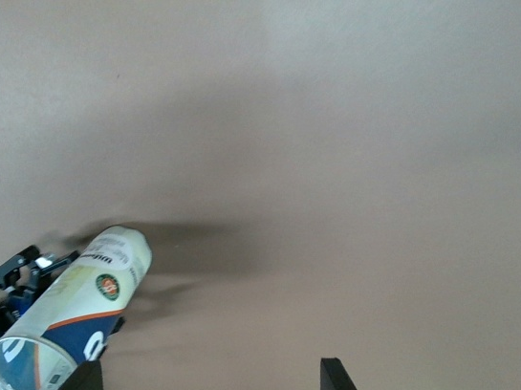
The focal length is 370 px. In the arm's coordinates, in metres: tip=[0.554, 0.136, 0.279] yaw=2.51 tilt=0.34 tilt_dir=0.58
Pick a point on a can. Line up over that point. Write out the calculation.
Can: pixel (72, 307)
Going straight down, the gripper lands at: (255, 178)
Gap right in the image: about -0.149 m
Gap up in the image: about -0.073 m
Image right, in the arm's axes = (cos(yaw), sin(yaw)) = (cos(2.51), sin(2.51)) = (-0.807, 0.590)
Image up, in the arm's axes = (-sin(yaw), cos(yaw)) = (-0.590, -0.807)
Move = gap right * image right + gap up * image up = -0.149 * (-0.807, 0.590) + (-0.073) * (-0.590, -0.807) = (0.163, -0.029) m
New position = tip + move = (0.554, 0.136) + (0.163, -0.029) = (0.717, 0.107) m
Distance to move = sqrt(0.163^2 + (-0.029)^2) = 0.166 m
Lined up to begin with (within 0.02 m)? 0.166 >= 0.02, so no
